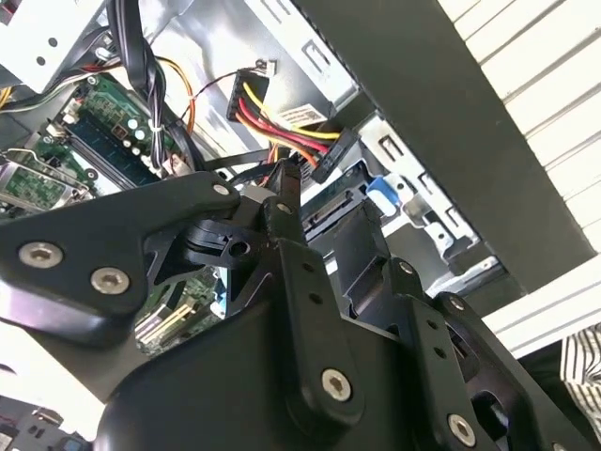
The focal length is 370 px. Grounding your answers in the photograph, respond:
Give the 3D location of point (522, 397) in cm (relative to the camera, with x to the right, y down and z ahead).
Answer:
(5.3, 4.1, 8.7)

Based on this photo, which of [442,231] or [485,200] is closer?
[485,200]

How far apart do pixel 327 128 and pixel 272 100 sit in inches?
6.93

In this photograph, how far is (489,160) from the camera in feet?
0.49

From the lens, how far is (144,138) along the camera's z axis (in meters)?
0.31

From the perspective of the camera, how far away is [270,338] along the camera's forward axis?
0.241ft

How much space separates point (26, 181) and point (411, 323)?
378mm

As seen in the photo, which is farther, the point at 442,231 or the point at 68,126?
the point at 68,126

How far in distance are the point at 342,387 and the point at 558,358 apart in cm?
79.5

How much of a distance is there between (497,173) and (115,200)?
0.14 m

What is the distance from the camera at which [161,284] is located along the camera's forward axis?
97 mm

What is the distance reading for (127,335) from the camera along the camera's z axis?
0.215ft

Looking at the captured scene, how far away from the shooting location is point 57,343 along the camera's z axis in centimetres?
6.0

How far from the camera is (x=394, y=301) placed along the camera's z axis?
0.10 metres

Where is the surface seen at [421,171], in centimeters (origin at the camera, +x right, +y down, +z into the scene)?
(5.2, -2.2, 15.7)

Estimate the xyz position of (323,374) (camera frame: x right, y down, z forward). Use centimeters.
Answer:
(0.4, 2.6, 6.4)

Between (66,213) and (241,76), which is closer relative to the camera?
(66,213)

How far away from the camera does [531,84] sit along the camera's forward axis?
296 millimetres

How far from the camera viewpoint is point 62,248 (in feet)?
0.22

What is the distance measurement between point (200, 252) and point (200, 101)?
0.804ft

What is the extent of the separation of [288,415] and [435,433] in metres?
0.03

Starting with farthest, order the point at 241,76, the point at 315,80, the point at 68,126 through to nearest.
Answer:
the point at 68,126, the point at 241,76, the point at 315,80

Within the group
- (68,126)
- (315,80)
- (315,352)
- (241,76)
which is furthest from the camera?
(68,126)
